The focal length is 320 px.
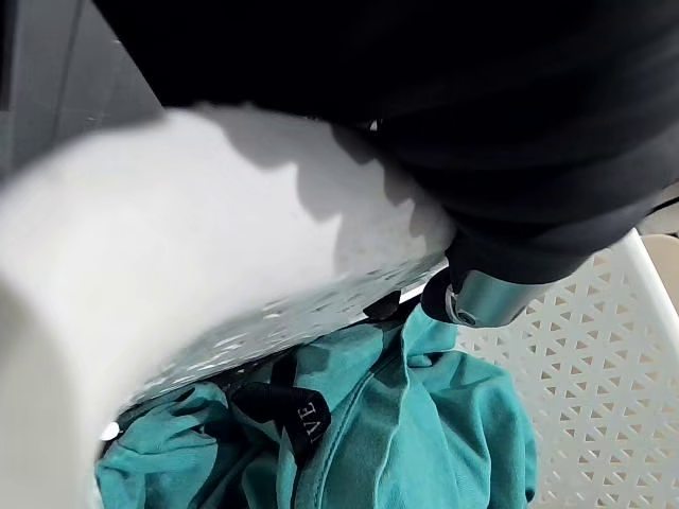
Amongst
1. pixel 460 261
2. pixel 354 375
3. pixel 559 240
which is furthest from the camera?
pixel 354 375

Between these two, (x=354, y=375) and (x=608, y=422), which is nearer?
(x=354, y=375)

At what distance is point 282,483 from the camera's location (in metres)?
0.114

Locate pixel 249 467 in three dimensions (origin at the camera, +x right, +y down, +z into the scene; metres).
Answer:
(-0.043, 0.089, 0.142)

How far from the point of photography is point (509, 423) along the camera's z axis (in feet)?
0.594

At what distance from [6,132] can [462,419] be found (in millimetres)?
197

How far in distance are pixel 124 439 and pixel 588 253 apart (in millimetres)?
168

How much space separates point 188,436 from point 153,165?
138 millimetres

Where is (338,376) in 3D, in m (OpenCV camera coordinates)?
(-0.004, 0.051, 0.146)

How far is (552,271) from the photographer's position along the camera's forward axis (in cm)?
7.6

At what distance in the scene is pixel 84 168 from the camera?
1.69 inches

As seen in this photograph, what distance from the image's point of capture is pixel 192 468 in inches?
5.49

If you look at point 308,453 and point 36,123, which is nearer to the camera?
point 36,123

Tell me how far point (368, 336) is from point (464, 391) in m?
0.069

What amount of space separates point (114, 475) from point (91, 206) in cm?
13.1

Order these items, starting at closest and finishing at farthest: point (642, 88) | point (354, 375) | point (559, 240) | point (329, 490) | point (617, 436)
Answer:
point (642, 88) → point (559, 240) → point (329, 490) → point (354, 375) → point (617, 436)

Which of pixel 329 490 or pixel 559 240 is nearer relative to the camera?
pixel 559 240

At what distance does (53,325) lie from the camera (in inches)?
1.64

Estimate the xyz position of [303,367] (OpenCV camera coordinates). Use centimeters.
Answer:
(-2.0, 4.8, 15.1)

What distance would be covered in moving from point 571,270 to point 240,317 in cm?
7.7

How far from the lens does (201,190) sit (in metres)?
0.051

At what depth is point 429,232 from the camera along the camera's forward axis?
7.8cm

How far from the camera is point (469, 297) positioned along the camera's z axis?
9.4 cm
